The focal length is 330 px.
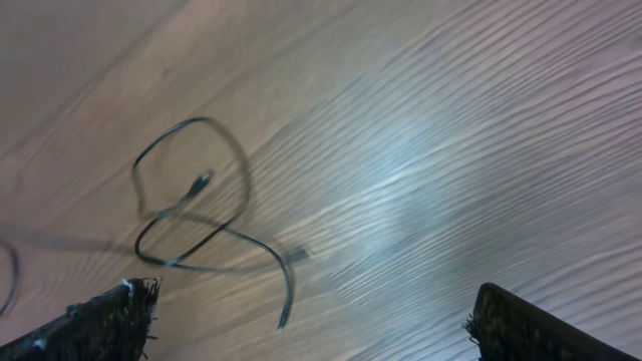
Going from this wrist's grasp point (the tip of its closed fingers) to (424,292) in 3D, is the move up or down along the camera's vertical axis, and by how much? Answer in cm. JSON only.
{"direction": "down", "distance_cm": 9.1}

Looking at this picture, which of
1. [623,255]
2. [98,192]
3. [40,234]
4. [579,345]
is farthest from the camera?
[40,234]

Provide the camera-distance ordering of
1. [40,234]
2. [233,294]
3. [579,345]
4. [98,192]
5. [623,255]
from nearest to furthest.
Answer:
[579,345]
[623,255]
[233,294]
[98,192]
[40,234]

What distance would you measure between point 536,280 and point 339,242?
20.8 cm

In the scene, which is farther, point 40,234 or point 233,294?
point 40,234

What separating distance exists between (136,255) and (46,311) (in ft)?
0.750

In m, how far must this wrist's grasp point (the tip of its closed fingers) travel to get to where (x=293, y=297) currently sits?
0.337

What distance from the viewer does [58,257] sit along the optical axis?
1.811 feet

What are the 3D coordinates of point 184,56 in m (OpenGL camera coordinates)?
(-0.200, 0.182, -0.482)

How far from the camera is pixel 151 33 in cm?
50.4

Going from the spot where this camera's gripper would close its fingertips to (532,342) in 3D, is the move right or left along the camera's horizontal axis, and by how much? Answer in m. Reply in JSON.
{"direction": "right", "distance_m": 0.047}

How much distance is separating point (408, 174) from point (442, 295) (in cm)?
13.7

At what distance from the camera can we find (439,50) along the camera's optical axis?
1.198 feet

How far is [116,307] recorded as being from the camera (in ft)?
0.260

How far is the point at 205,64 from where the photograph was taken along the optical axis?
18.46 inches

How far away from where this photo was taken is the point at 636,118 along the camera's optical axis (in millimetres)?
306

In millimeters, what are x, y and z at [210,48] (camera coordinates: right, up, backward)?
(-156, 188, -468)

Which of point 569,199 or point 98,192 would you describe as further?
point 98,192

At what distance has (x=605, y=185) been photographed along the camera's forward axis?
311 mm

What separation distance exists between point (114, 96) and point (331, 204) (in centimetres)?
40.4

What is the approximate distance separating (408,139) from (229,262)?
28.3 cm

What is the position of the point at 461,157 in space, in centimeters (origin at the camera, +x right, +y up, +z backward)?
(15.7, 2.3, -35.3)

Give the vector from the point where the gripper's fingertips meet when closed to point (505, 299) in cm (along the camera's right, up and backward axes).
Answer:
(4.7, 0.5, 1.4)

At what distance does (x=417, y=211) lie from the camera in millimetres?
366

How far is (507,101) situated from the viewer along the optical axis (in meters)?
0.341

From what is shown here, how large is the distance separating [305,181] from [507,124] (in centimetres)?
23.4

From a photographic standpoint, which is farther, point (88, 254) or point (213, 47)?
point (88, 254)
